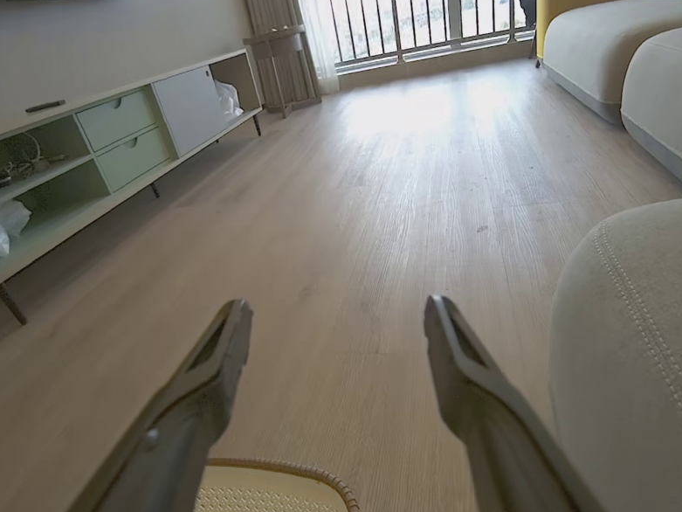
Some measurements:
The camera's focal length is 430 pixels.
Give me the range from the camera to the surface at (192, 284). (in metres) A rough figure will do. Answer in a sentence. In camera coordinates, the surface at (192, 284) has a depth of 1.2m.
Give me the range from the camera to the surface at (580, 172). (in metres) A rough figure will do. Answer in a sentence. In camera coordinates, the surface at (580, 172) has a depth of 1.3m.
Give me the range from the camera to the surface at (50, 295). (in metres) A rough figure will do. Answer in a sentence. In camera coordinates, the surface at (50, 295) has a depth of 1.3m.
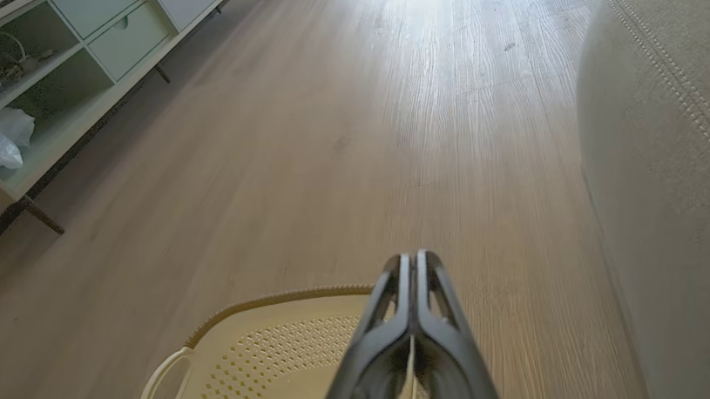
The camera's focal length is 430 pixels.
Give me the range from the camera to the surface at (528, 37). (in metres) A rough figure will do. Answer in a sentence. In camera coordinates, the surface at (528, 37) has a depth of 1.0m.
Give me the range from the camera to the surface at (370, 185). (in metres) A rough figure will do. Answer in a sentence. In camera coordinates, the surface at (370, 185) has a depth of 0.9m.
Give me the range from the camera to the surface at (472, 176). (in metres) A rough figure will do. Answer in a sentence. In camera coordinates, the surface at (472, 176) has a depth of 0.8m.
